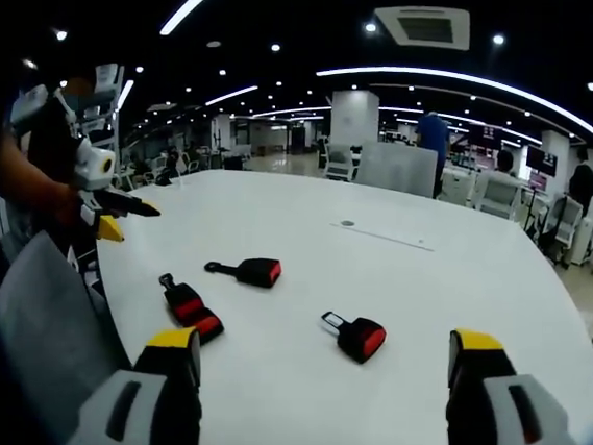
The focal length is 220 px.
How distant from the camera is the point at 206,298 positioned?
324mm

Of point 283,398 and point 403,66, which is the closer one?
point 283,398

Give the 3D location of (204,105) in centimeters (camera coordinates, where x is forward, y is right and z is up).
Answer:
(553.1, -280.4, 351.3)

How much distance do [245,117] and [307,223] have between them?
20.965 ft

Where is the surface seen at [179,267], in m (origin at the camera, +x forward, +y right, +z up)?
(0.407, -0.246, -0.089)

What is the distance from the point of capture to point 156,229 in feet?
1.95

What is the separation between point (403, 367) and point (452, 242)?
46.9 cm

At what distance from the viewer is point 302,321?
0.28 metres

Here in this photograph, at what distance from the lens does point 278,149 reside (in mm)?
6042

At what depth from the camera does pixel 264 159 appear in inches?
229.46

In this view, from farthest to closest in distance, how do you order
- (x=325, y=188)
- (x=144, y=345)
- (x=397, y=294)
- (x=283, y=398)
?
(x=325, y=188) → (x=397, y=294) → (x=144, y=345) → (x=283, y=398)

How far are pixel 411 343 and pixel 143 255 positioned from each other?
58.2 centimetres

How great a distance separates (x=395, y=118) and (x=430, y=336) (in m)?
6.52

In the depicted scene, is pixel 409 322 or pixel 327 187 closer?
pixel 409 322

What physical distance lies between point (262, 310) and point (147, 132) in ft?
23.47

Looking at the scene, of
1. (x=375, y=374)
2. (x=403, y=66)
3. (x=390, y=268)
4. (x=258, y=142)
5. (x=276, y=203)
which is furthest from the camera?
(x=258, y=142)

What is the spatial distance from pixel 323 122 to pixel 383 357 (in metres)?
6.15

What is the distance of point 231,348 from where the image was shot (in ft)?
0.77

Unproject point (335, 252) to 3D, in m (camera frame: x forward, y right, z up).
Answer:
(0.466, 0.083, -0.065)

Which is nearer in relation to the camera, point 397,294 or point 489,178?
point 397,294

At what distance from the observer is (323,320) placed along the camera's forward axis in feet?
0.93

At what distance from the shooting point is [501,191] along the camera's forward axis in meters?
1.35

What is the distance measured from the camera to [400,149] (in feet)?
3.45
